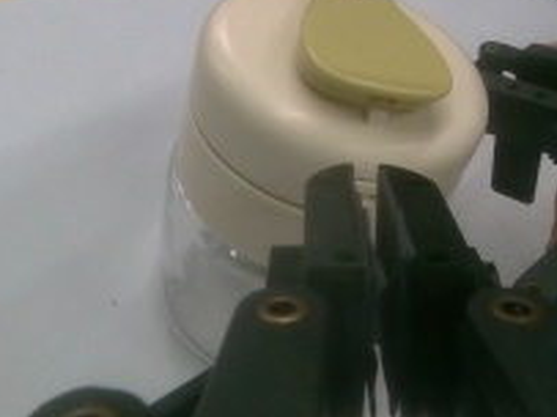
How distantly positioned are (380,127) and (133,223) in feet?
0.460

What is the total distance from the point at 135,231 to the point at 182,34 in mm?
143

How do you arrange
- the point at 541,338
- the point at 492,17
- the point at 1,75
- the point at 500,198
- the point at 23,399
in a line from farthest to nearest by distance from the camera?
the point at 492,17 > the point at 500,198 > the point at 1,75 > the point at 23,399 > the point at 541,338

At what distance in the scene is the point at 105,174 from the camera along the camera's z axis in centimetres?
25.7

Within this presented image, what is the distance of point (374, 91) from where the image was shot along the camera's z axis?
0.123 m

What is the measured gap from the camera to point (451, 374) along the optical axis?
77 millimetres

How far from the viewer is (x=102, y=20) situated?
327 mm

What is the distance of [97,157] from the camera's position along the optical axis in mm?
262

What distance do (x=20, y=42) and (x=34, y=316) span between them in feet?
0.512

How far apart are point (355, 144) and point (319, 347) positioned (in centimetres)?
7.2

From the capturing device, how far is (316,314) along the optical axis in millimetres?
69

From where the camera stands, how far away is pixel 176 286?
19.5cm

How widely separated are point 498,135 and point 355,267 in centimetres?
15.4

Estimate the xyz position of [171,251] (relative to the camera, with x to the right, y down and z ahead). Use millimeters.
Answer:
(-33, 13, 190)

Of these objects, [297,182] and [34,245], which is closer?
[297,182]

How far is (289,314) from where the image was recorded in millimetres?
70

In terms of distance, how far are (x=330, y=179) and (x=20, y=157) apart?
0.629 feet

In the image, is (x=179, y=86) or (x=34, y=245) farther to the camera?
(x=179, y=86)

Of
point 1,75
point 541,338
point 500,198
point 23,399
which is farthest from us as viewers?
point 500,198

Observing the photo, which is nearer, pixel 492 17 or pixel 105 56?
pixel 105 56

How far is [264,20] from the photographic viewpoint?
14.7cm

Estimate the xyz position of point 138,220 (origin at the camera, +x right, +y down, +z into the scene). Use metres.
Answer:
(-0.056, 0.005, 0.245)

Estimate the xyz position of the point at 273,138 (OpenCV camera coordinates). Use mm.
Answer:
(-1, -15, 131)
